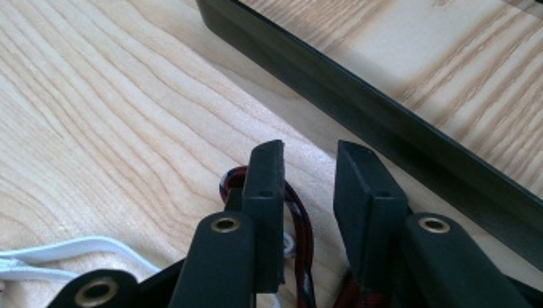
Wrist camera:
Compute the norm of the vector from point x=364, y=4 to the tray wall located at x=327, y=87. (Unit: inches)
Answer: I'd say 2.1 inches.
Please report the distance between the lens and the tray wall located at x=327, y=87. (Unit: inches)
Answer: The tray wall located at x=327, y=87 sits about 4.9 inches away.
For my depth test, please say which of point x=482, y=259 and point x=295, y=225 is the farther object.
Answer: Looks like point x=295, y=225.
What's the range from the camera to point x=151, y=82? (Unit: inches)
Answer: Close to 6.2 inches.
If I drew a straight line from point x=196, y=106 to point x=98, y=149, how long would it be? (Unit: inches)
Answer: Somewhere around 1.7 inches.
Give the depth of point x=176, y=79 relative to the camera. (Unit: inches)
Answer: I'd estimate 6.1 inches.
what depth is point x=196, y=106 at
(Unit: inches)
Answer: Somewhere near 5.8 inches.
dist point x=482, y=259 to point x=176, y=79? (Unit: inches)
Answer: 5.3 inches
